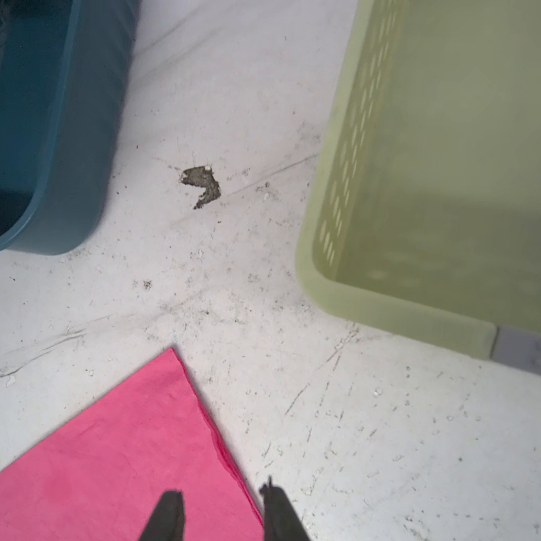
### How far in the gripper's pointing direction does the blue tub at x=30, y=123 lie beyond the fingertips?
approx. 25.8 cm

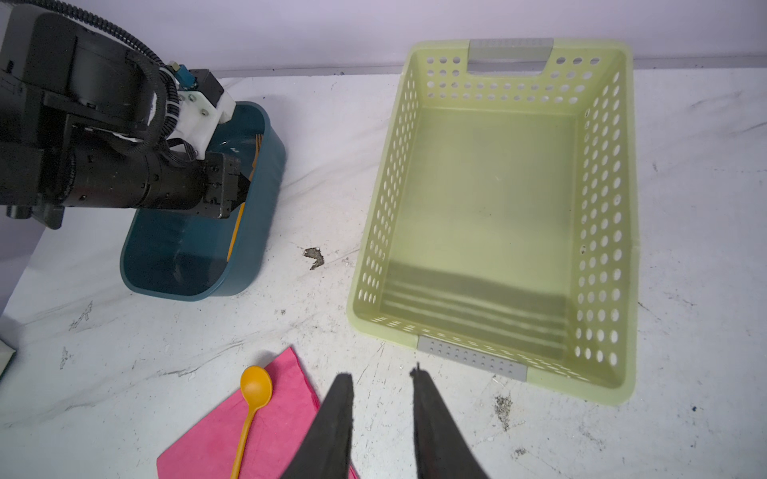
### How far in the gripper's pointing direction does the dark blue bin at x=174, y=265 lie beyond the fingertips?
approx. 25.8 cm

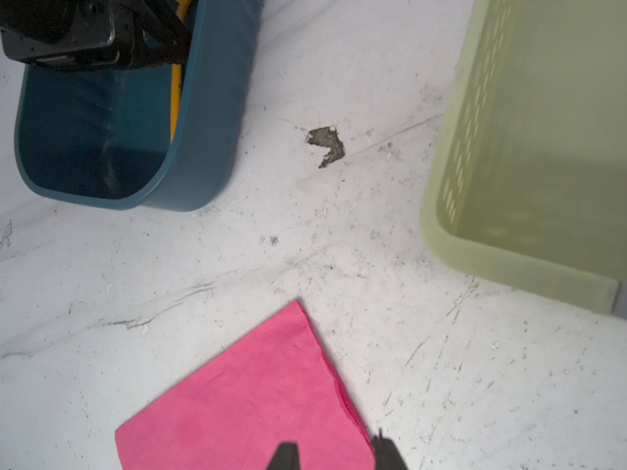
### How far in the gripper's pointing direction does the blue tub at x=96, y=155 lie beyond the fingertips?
approx. 24.4 cm

